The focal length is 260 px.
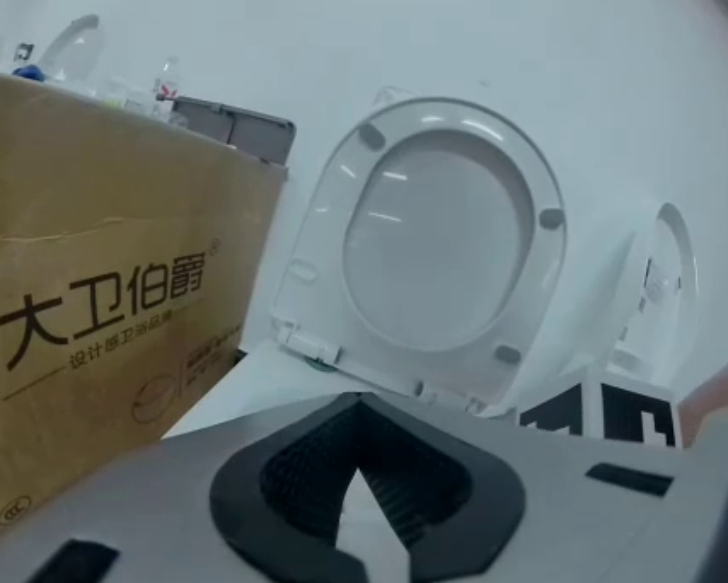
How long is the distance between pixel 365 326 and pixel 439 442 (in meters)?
0.269

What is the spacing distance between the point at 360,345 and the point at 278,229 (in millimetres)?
428

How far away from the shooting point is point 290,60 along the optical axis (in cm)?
49.5

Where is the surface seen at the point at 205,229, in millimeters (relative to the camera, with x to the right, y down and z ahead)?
(-273, -104, 390)

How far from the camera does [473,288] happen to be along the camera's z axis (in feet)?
1.096

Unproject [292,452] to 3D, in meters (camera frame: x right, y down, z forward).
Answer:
(-0.021, 0.049, 0.070)

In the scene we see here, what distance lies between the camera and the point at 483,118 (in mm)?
287

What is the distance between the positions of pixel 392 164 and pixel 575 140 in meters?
0.617

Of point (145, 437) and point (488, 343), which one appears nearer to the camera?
point (488, 343)

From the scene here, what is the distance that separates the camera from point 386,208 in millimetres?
324

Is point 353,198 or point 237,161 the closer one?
point 353,198

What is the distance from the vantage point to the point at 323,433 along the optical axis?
8.3 centimetres

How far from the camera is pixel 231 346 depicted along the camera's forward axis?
683 mm

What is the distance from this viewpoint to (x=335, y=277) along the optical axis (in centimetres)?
33.2

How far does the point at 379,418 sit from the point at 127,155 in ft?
1.100

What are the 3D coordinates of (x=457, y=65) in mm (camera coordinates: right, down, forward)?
(242, -556, 484)

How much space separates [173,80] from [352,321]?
783 mm

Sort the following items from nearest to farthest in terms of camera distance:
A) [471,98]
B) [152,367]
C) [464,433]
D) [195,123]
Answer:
[464,433] < [152,367] < [195,123] < [471,98]

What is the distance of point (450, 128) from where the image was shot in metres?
0.291

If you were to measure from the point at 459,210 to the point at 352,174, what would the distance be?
149 millimetres

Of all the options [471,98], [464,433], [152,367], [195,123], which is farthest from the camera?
[471,98]

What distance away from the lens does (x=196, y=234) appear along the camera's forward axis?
37.4 cm

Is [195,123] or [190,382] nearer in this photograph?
[195,123]
